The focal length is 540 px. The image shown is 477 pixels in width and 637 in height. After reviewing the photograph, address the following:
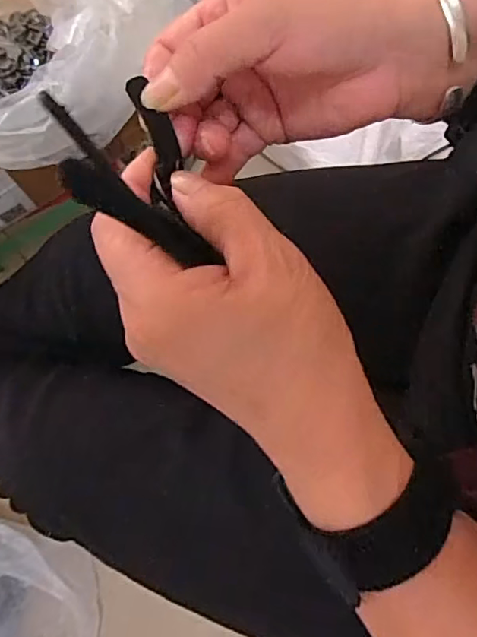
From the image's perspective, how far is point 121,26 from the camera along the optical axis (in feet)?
1.349

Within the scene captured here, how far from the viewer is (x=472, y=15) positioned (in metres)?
0.206

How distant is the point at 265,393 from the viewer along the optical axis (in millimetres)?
187

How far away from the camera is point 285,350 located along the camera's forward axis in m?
0.186

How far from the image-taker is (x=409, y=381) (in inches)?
12.31

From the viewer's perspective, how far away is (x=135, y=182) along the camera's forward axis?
0.686ft

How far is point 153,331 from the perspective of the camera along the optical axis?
18.0cm

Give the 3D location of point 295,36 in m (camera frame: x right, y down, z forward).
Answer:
(0.022, -0.108, 0.188)

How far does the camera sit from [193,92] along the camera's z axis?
0.661ft

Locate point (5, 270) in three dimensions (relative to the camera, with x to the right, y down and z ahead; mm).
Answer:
(-332, -78, 768)

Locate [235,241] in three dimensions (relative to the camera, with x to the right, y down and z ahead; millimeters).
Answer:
(-1, -30, 192)

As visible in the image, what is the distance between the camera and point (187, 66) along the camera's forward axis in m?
0.195
